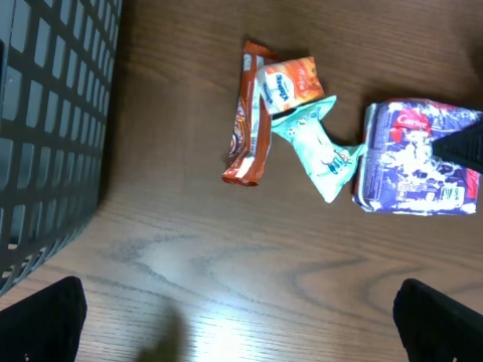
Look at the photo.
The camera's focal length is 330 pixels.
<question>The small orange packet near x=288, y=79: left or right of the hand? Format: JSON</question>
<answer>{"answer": "right"}</answer>
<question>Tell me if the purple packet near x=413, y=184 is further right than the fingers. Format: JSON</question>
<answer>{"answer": true}</answer>
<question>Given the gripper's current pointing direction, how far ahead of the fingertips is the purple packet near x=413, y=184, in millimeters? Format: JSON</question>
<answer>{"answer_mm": 255}</answer>
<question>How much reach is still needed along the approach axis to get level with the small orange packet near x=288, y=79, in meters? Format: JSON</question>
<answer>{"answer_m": 0.305}</answer>
